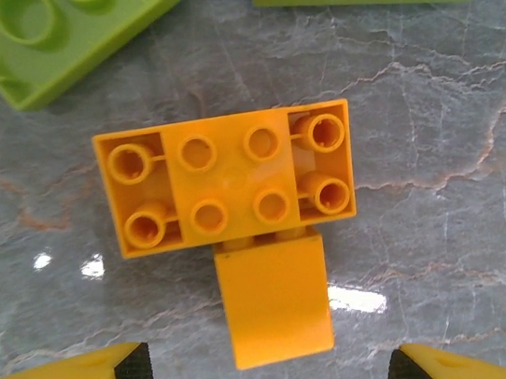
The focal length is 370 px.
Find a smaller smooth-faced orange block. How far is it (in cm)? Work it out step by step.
Location: (274, 300)
Endpoints: (224, 308), (327, 288)
Size in pixels = √((327 - 224)² + (308 - 288)²) = 105 px
Physical size ≈ 3.1 cm
Depth = focal length × physical size / size in pixels = 370 × 3.1 / 105 = 10.9 cm
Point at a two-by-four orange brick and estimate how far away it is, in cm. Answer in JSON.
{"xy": [225, 177], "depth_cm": 9.2}
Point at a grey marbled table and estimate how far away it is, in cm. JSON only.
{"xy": [456, 112], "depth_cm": 11.9}
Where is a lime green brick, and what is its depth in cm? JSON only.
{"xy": [55, 37], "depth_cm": 8.8}
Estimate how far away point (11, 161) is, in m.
0.102
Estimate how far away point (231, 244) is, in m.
0.105
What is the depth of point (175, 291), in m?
0.119
